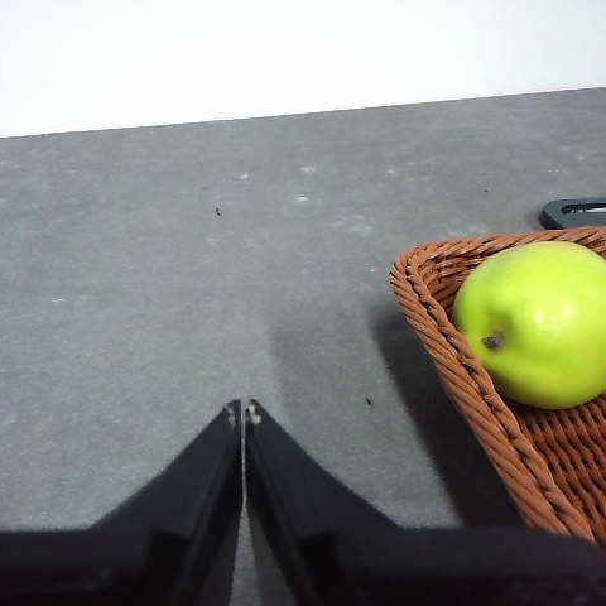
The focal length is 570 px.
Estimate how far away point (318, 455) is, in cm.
27.2
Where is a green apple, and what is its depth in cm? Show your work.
Position in the image: (546, 322)
Edges: (500, 251), (603, 389)
Span in the image = √((603 − 500)² + (389 − 251)²) = 172 px
Physical span ≈ 7.1 cm
Depth = focal length × physical span ÷ span in the image = 570 × 7.1 ÷ 172 = 23.5 cm
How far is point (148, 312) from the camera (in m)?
0.380
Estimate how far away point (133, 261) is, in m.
0.437
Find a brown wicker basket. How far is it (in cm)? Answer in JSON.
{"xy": [461, 366], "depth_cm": 21.9}
